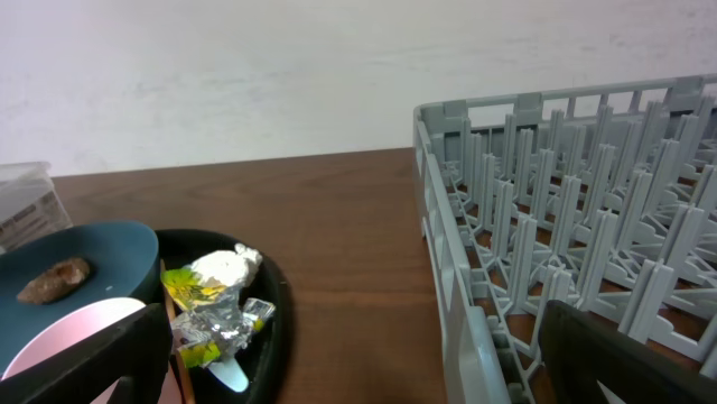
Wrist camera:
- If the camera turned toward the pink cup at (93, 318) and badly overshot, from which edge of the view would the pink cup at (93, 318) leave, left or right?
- Right
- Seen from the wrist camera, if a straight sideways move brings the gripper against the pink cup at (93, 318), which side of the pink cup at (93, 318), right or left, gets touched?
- Right
